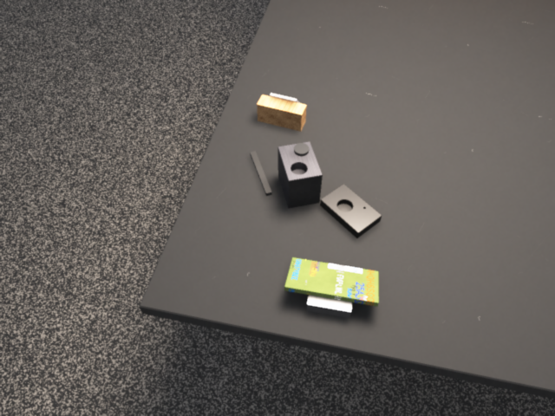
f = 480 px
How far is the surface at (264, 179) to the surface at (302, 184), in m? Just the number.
0.107

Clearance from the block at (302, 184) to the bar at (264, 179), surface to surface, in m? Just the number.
0.023

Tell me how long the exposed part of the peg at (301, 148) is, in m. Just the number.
0.006

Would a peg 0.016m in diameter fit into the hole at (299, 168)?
yes

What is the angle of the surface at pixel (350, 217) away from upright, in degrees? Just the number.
89

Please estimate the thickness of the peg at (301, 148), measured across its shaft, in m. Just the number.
0.028

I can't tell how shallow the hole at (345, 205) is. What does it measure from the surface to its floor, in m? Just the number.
0.014

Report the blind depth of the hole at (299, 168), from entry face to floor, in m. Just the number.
0.019

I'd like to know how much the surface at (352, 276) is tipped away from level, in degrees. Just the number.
24

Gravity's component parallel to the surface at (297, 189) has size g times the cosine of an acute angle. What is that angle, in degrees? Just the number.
0

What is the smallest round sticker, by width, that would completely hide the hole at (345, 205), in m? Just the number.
0.030

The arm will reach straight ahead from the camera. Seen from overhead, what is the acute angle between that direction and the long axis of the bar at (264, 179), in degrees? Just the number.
17

